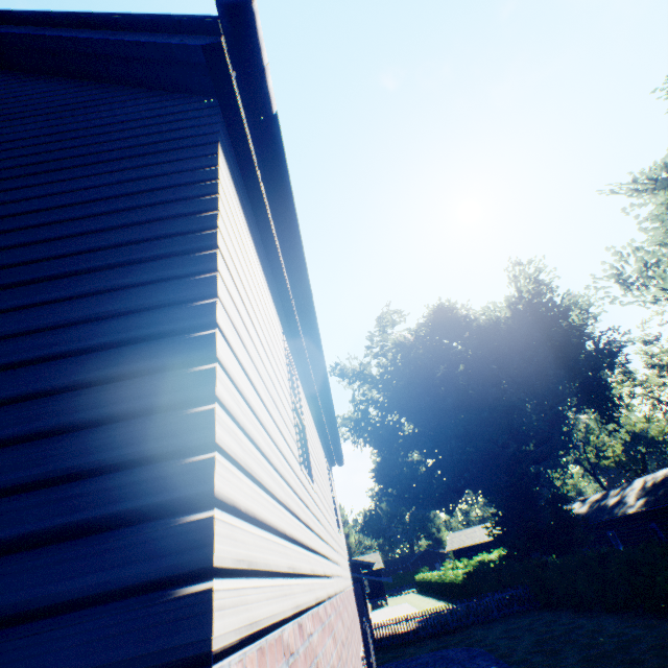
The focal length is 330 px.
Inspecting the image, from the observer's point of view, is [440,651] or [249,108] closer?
[249,108]

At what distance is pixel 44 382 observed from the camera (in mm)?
1256

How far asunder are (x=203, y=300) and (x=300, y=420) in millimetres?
2934

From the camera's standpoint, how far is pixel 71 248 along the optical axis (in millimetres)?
1738

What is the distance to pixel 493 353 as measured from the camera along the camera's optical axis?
102 ft

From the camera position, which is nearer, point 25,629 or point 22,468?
point 25,629

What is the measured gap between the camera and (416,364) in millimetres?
33000

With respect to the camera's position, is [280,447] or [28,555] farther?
[280,447]

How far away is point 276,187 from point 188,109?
0.91m

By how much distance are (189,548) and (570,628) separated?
2209 centimetres

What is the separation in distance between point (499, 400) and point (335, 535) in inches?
1274

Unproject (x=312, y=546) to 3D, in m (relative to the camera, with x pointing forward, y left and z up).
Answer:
(2.75, 0.18, -1.75)

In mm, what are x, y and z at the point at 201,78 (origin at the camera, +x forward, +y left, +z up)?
(2766, 1093, 2113)

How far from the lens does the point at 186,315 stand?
55.2 inches

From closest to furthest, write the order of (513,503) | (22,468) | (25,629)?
(25,629)
(22,468)
(513,503)

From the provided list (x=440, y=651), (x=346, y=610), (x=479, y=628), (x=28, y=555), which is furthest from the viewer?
(x=479, y=628)

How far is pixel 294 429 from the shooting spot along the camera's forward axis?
3.21 m

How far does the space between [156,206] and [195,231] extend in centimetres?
39

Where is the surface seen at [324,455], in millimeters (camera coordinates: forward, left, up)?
(7684, 228, -2797)

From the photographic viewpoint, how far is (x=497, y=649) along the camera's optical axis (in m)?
14.7

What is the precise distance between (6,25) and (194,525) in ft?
17.2

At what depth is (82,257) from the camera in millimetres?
1689

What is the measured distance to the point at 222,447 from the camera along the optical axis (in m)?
1.12
